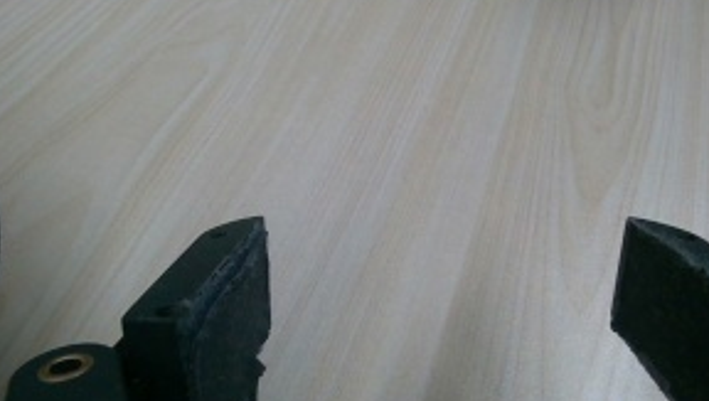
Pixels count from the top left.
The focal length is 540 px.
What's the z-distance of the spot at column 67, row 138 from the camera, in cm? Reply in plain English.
Along the camera's viewing axis, the spot at column 67, row 138 is 21.0 cm out.

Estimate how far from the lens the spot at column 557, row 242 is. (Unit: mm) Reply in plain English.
The spot at column 557, row 242 is at a depth of 176 mm.

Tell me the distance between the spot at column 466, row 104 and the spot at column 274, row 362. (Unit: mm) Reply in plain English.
The distance of the spot at column 466, row 104 from the spot at column 274, row 362 is about 126 mm.

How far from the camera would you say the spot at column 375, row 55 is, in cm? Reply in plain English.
The spot at column 375, row 55 has a depth from the camera of 23.6 cm.

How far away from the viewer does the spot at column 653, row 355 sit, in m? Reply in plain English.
The range from the camera to the spot at column 653, row 355 is 0.086 m.

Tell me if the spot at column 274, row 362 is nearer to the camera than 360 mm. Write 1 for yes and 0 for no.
1

